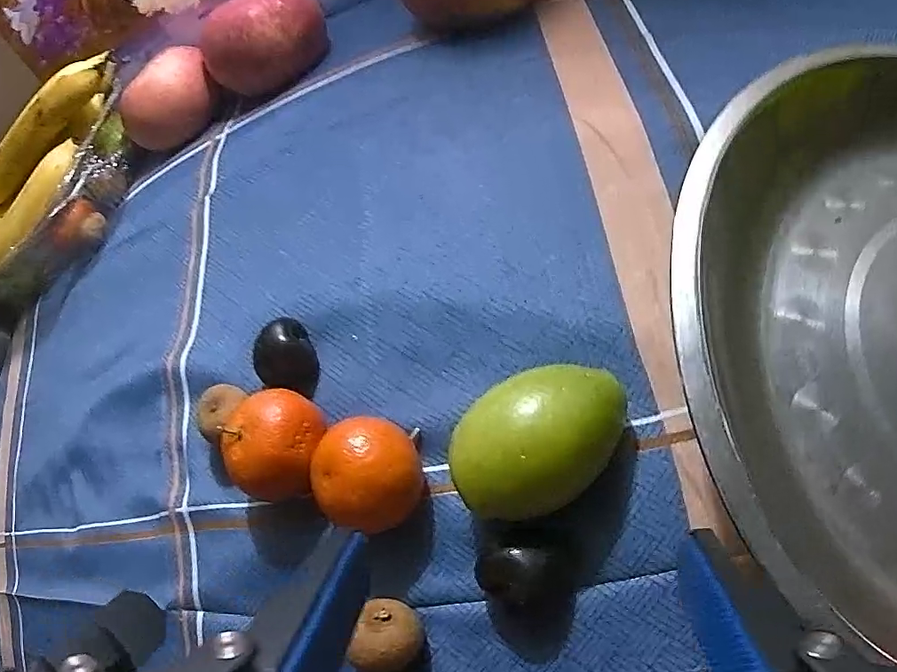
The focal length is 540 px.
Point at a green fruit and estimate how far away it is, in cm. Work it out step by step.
Position in the image: (543, 432)
Endpoints: (456, 489), (622, 390)
Size in the image = √((622 − 456)² + (489 − 390)²) = 193 px
True size ≈ 5.4 cm
Distance = focal length × true size / size in the image = 540 × 5.4 / 193 = 15.1 cm
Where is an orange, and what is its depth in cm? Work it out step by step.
Position in the image: (366, 473)
Endpoints: (352, 418), (380, 531)
Size in the image = √((380 − 352)² + (531 − 418)²) = 116 px
True size ≈ 3.6 cm
Distance = focal length × true size / size in the image = 540 × 3.6 / 116 = 16.8 cm
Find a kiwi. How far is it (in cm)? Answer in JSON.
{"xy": [385, 641], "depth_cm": 14.8}
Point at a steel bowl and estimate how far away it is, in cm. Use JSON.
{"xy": [893, 352], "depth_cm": 15.2}
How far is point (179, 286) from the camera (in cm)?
24.3
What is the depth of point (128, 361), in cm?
23.9
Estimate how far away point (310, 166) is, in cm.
23.7
